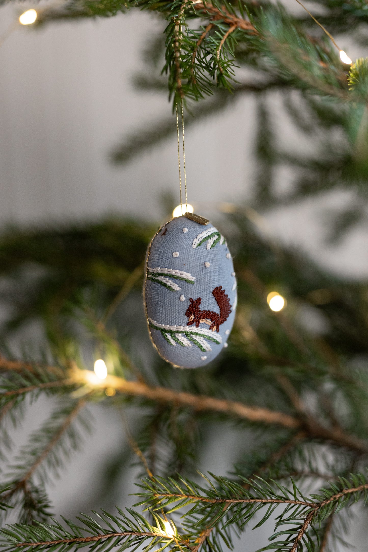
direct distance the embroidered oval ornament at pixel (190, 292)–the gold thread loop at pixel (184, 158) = 7 cm
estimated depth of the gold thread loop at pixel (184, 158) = 31 cm
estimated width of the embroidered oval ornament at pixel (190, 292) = 5 cm
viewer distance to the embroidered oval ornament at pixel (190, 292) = 32 cm
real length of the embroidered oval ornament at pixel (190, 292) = 8 cm
